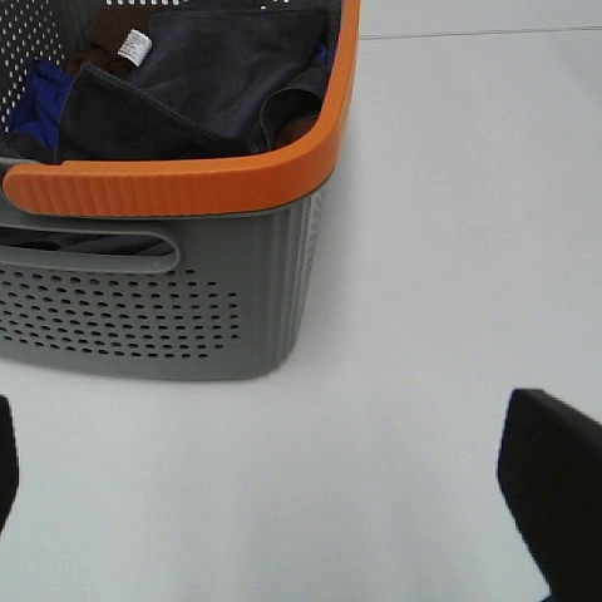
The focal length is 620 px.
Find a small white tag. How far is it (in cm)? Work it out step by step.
Position in the image: (133, 48)
Edge pixels: (127, 60), (144, 34)
Size in the image = √((144 − 127)² + (60 − 34)²) = 31 px
True size ≈ 2.7 cm
Distance from the camera = focal length × true size / size in the image = 620 × 2.7 / 31 = 54.0 cm
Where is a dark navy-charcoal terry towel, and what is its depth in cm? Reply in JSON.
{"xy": [217, 82], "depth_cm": 51.7}
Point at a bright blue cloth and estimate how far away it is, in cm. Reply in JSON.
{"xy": [42, 102], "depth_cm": 50.3}
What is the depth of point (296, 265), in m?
0.337
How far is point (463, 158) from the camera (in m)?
0.559
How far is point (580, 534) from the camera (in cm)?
9.7
